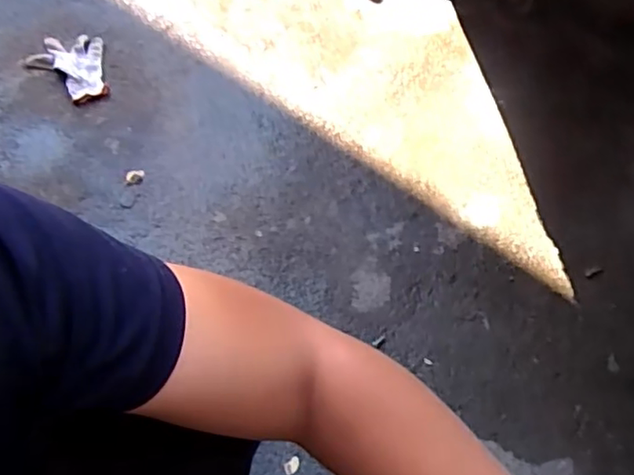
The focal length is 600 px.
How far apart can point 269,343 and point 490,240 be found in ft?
2.341

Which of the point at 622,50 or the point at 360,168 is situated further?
the point at 622,50

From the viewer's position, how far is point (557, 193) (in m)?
1.079

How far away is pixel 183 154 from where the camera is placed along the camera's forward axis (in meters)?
1.052

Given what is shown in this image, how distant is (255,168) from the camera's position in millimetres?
1045

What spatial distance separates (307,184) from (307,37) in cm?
35.7

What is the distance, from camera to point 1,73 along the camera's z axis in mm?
1111

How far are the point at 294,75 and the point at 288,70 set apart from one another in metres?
0.017

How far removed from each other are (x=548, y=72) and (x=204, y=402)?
1.067 meters

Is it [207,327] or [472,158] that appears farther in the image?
[472,158]

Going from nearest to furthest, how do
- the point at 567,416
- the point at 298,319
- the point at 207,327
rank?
the point at 207,327
the point at 298,319
the point at 567,416

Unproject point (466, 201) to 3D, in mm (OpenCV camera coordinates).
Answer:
(259, -63, 1050)

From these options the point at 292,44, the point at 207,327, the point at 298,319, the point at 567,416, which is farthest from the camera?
the point at 292,44

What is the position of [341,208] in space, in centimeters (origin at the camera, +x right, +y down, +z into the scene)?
(4.2, -5.0, 101.9)

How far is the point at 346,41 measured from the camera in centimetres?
122.0

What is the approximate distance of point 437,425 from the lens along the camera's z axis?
1.269 ft

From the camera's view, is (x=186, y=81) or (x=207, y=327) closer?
(x=207, y=327)

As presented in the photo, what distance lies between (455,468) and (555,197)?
0.806m

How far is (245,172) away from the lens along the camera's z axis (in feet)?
3.412

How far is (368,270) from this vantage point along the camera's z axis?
0.957 meters

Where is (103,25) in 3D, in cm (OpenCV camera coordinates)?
(-42.5, -42.3, 120.6)

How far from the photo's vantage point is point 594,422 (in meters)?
0.872

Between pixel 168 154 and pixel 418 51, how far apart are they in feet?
1.771
